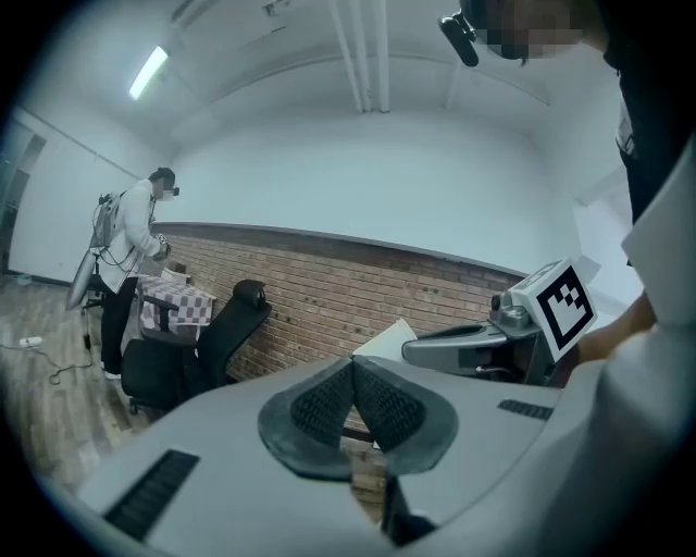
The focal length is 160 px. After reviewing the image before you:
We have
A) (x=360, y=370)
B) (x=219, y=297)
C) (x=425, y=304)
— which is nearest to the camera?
(x=360, y=370)

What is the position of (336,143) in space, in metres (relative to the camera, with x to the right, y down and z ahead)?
(-0.110, -1.124, 1.165)

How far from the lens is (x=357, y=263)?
1.130 metres

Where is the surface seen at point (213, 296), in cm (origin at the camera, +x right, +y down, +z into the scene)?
(-126.8, 19.1, 127.7)

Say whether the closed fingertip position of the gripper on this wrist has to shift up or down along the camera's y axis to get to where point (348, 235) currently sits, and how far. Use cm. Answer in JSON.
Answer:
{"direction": "up", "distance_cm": 31.2}

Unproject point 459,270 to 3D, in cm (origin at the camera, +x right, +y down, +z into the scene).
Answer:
(75.5, -3.9, 101.1)

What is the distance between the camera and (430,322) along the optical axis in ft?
3.262

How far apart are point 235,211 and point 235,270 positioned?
0.526 metres

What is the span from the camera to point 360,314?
1.074 meters

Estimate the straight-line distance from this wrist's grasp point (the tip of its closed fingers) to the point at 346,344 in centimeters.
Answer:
103.0

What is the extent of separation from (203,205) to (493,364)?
2.285m

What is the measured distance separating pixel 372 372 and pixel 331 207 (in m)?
1.132

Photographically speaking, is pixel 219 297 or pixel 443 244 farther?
pixel 219 297

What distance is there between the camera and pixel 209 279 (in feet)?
4.394

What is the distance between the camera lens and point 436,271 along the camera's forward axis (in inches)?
40.85

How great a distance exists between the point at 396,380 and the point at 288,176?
59.26 inches

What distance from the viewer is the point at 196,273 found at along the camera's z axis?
138.8 cm

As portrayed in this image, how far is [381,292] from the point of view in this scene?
1076mm

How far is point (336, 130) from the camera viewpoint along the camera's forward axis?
47.01 inches

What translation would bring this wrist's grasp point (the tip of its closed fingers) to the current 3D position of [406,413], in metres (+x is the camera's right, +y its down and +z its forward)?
(0.017, 0.007, -0.052)

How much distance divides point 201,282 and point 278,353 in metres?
1.135

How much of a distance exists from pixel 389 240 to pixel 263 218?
0.966 metres

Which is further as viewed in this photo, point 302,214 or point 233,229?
point 233,229

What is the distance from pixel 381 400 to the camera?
0.245ft

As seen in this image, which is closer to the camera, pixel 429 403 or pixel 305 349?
pixel 429 403

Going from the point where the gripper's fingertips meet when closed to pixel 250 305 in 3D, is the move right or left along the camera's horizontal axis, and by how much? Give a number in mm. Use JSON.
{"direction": "left", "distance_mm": 630}

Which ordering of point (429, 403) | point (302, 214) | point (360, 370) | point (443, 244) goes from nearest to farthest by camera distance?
point (429, 403) < point (360, 370) < point (443, 244) < point (302, 214)
